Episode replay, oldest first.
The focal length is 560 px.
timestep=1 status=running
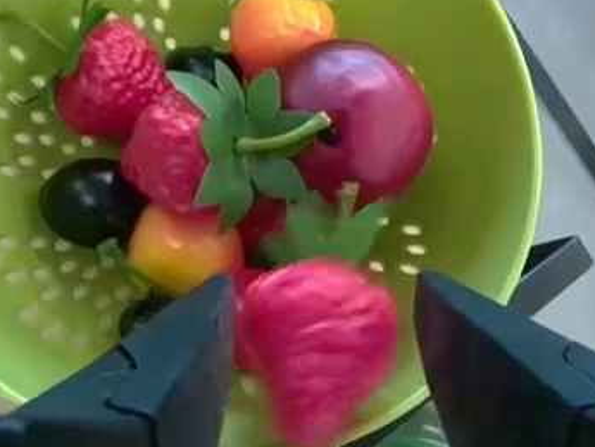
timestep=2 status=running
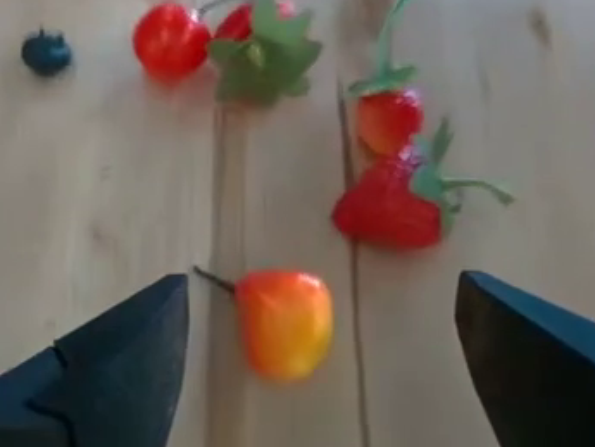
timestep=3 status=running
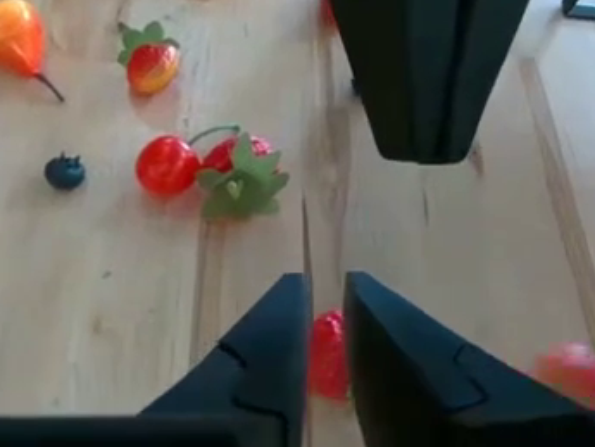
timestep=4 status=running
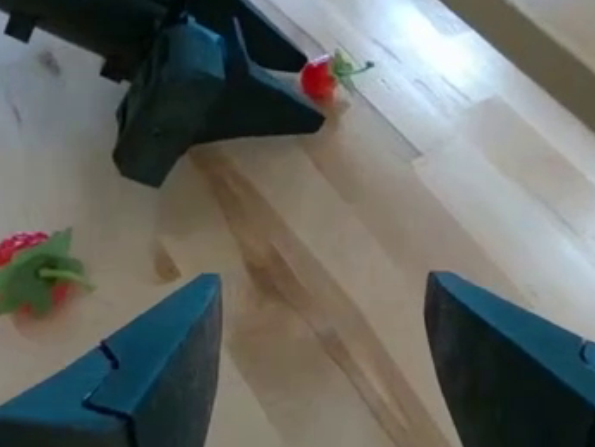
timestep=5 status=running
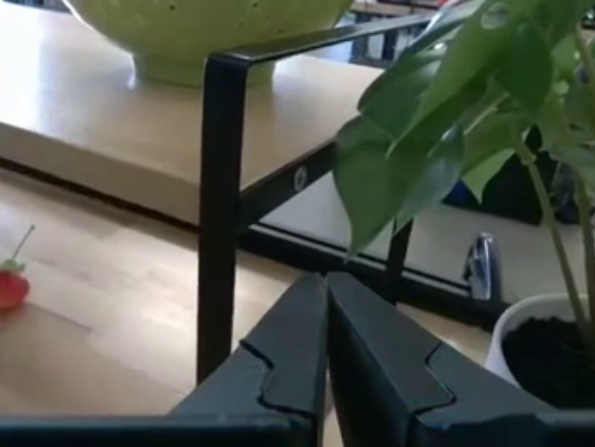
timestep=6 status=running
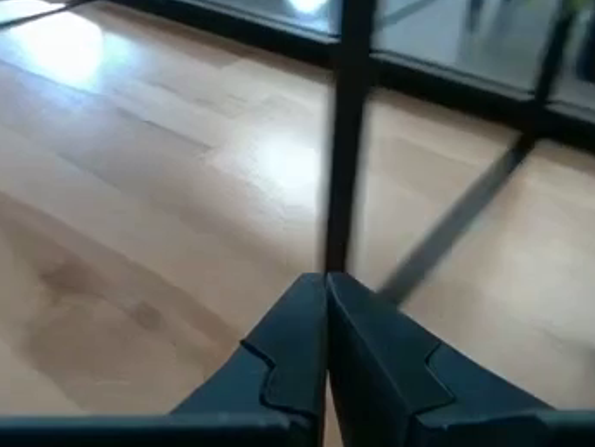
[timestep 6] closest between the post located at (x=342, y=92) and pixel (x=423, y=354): pixel (x=423, y=354)
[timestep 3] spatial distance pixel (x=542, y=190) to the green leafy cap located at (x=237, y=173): 149 mm
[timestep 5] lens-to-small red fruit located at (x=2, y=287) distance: 318 mm
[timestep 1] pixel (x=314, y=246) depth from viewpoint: 128 mm
